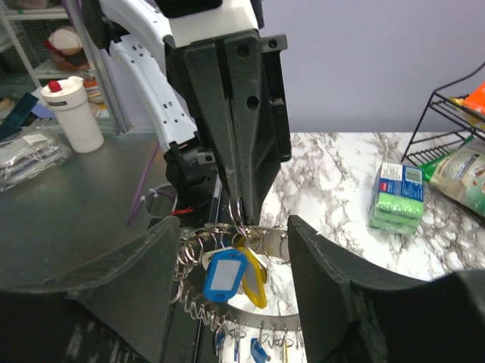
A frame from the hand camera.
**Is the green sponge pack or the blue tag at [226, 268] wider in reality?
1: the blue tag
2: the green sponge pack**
2

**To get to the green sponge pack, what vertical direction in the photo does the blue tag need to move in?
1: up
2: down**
1

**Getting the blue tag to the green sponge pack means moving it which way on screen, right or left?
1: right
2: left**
1

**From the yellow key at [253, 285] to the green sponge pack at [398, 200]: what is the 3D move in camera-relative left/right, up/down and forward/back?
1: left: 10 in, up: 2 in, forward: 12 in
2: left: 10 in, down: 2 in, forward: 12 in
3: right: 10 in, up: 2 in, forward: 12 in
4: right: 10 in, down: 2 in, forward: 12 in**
3

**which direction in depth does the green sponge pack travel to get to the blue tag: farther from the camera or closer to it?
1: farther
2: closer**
2

